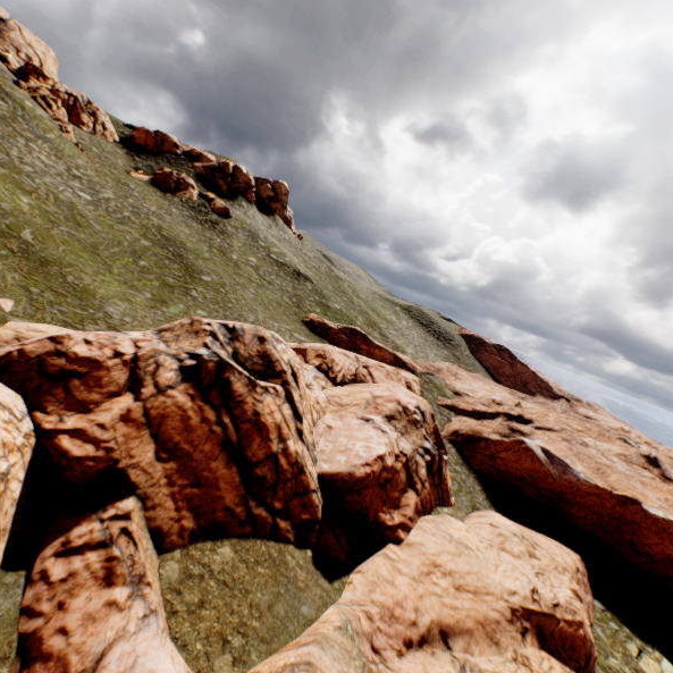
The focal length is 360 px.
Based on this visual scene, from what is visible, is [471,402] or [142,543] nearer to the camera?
[142,543]

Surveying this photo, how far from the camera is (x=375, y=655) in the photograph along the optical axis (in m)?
16.7

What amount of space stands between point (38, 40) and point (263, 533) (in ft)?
342

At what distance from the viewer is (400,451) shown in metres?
25.8

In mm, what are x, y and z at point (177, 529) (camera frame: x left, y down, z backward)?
(6960, 8444, -16188)

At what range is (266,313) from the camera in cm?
4117

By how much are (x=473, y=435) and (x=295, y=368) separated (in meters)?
24.9

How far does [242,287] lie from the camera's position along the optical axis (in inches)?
1682

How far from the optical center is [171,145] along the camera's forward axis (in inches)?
2478

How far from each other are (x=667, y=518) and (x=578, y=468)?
7820 millimetres

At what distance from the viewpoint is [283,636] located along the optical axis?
50.4 feet

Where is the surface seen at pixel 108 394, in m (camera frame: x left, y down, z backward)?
(10.33, 2.61, -16.61)

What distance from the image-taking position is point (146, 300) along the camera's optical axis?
30.3m

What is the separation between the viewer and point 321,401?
29.5m

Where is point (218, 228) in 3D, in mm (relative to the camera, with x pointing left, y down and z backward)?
(17311, -15863, -53087)

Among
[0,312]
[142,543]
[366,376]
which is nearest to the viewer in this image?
[142,543]

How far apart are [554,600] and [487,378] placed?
5555 centimetres

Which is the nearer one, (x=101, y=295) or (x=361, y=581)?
(x=361, y=581)

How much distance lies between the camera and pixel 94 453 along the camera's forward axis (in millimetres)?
14775

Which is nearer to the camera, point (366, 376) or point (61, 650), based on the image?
point (61, 650)

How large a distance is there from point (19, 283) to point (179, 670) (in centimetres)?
2338

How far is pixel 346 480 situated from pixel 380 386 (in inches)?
534

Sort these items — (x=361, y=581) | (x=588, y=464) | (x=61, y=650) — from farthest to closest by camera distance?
(x=588, y=464)
(x=361, y=581)
(x=61, y=650)
